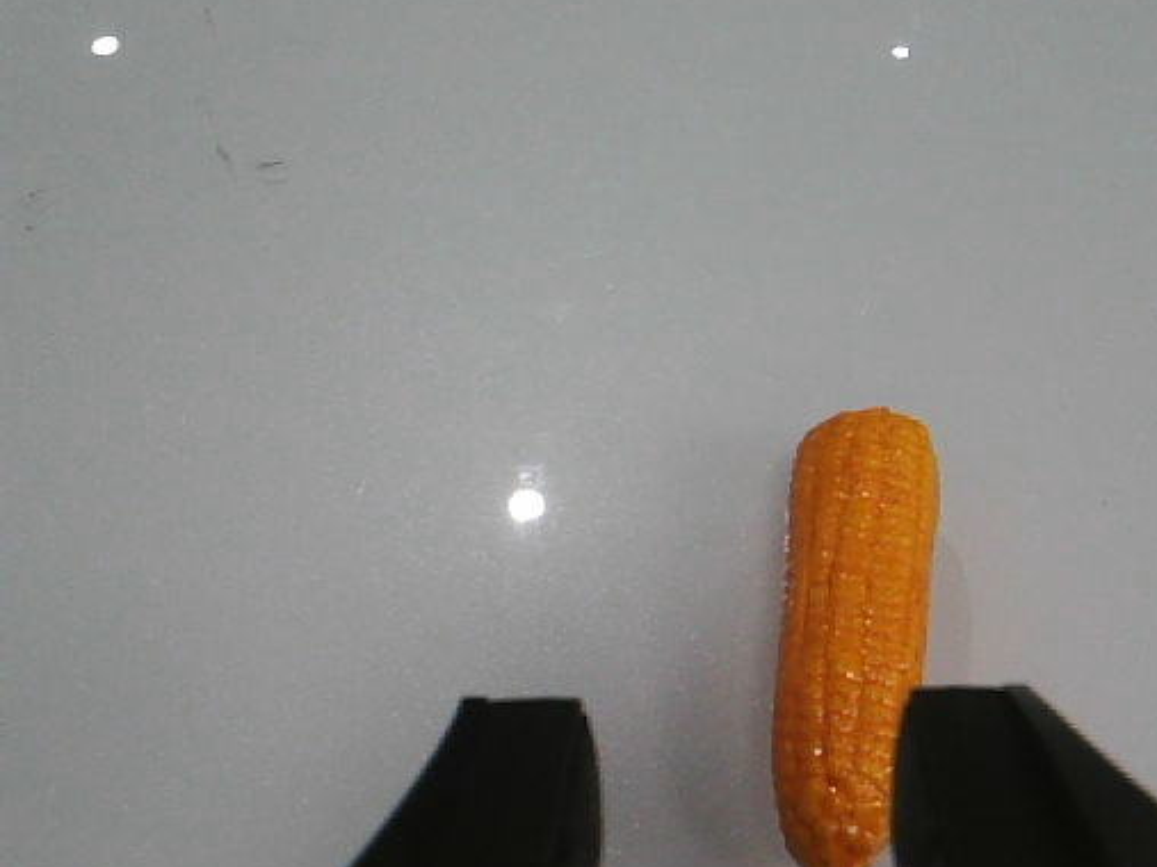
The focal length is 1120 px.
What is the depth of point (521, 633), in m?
0.342
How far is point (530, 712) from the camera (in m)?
0.105
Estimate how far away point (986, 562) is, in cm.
35.2
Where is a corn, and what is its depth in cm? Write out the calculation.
Location: (854, 633)
Opposite edges: (778, 645), (926, 656)
Size in the image = √((926 - 778)² + (656 - 645)²) = 148 px
Physical size ≈ 3.9 cm
Depth = focal length × physical size / size in the image = 1120 × 3.9 / 148 = 29.5 cm
